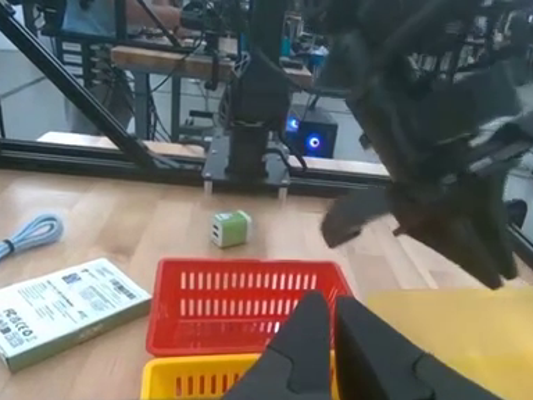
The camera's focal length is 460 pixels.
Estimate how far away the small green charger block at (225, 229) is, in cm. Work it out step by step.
Physical span: about 4.4 cm
Endpoints: (211, 229), (250, 229)
Span in the image = 250 - 211 = 39 px
Distance from the camera = focal length * physical span / span in the image = 460 * 4.4 / 39 = 51.9 cm
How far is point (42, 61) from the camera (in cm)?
57.4
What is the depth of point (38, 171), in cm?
63.4
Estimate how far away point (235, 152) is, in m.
0.652
